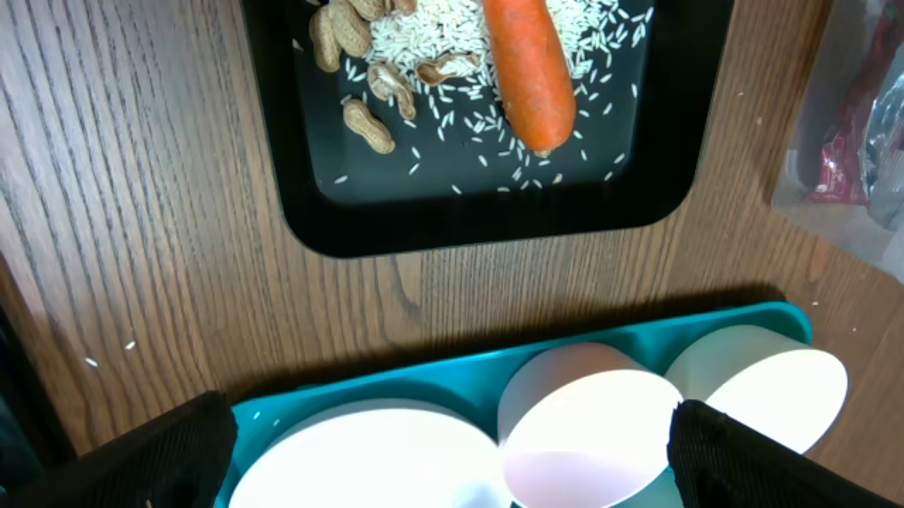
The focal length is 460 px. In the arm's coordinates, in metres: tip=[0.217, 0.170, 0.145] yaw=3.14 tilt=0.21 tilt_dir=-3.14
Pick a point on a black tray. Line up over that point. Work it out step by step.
Black tray: pixel (393, 212)
Where the gripper would land: (388, 192)
Error right in the picture ~ 0.001 m
Error up in the picture ~ -0.010 m
Picture right, in the arm's axes = (cos(yaw), sin(yaw)) = (cos(3.14), sin(3.14)) = (-1.000, 0.002)
Picture up, in the arm's axes = (-sin(yaw), cos(yaw)) = (-0.002, -1.000)
Move = error right * picture right + error up * picture up = 0.001 * (-1.000, 0.002) + (-0.010) * (-0.002, -1.000) = (-0.001, 0.010) m
New position = tip + move = (0.217, 0.170) + (-0.001, 0.010) = (0.216, 0.180) m
Length of the move = sqrt((-0.001)**2 + 0.010**2) = 0.010 m
Lined up already (within 0.02 m)? 0.010 < 0.02, so yes
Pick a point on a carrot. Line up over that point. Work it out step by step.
Carrot: pixel (531, 68)
Where the gripper would land: (388, 192)
Error right in the picture ~ 0.059 m
Error up in the picture ~ 0.059 m
Picture right, in the arm's axes = (cos(yaw), sin(yaw)) = (cos(3.14), sin(3.14)) = (-1.000, 0.002)
Picture up, in the arm's axes = (-sin(yaw), cos(yaw)) = (-0.002, -1.000)
Move = error right * picture right + error up * picture up = 0.059 * (-1.000, 0.002) + 0.059 * (-0.002, -1.000) = (-0.059, -0.059) m
New position = tip + move = (0.217, 0.170) + (-0.059, -0.059) = (0.158, 0.111) m
Length of the move = sqrt((-0.059)**2 + (-0.059)**2) = 0.083 m
Lined up already (within 0.02 m)? 0.083 >= 0.02, so no
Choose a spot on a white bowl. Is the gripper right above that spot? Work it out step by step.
White bowl: pixel (773, 381)
Where the gripper would land: (388, 192)
Error right in the picture ~ 0.227 m
Error up in the picture ~ -0.122 m
Picture right, in the arm's axes = (cos(yaw), sin(yaw)) = (cos(3.14), sin(3.14)) = (-1.000, 0.002)
Picture up, in the arm's axes = (-sin(yaw), cos(yaw)) = (-0.002, -1.000)
Move = error right * picture right + error up * picture up = 0.227 * (-1.000, 0.002) + (-0.122) * (-0.002, -1.000) = (-0.227, 0.122) m
New position = tip + move = (0.217, 0.170) + (-0.227, 0.122) = (-0.010, 0.292) m
Length of the move = sqrt((-0.227)**2 + 0.122**2) = 0.258 m
Lined up (within 0.02 m)? 0.258 >= 0.02, so no
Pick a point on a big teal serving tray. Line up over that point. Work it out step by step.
Big teal serving tray: pixel (459, 383)
Where the gripper would land: (388, 192)
Error right in the picture ~ 0.037 m
Error up in the picture ~ -0.128 m
Picture right, in the arm's axes = (cos(yaw), sin(yaw)) = (cos(3.14), sin(3.14)) = (-1.000, 0.002)
Picture up, in the arm's axes = (-sin(yaw), cos(yaw)) = (-0.002, -1.000)
Move = error right * picture right + error up * picture up = 0.037 * (-1.000, 0.002) + (-0.128) * (-0.002, -1.000) = (-0.037, 0.128) m
New position = tip + move = (0.217, 0.170) + (-0.037, 0.128) = (0.180, 0.298) m
Length of the move = sqrt((-0.037)**2 + 0.128**2) = 0.133 m
Lined up already (within 0.02 m)? 0.133 >= 0.02, so no
